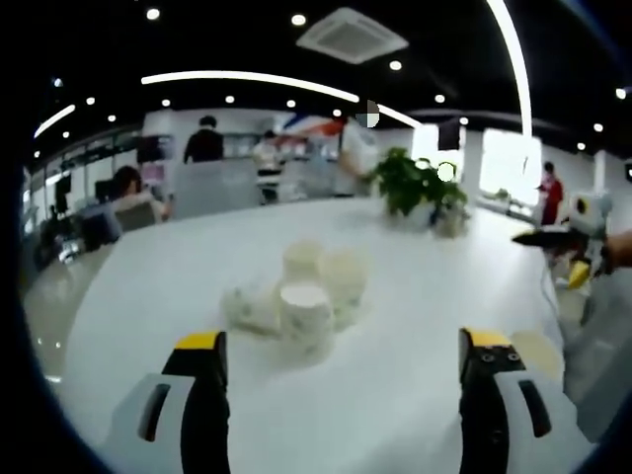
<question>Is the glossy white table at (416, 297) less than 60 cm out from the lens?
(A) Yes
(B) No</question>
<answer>A</answer>
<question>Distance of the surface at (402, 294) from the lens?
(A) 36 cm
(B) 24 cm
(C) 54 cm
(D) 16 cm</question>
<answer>A</answer>
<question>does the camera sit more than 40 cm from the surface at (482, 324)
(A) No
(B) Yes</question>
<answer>A</answer>
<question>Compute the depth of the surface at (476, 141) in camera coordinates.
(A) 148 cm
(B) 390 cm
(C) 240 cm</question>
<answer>B</answer>
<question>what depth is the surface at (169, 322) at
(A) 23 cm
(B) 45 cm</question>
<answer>A</answer>
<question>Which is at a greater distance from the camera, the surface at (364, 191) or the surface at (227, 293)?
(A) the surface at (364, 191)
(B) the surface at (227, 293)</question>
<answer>A</answer>
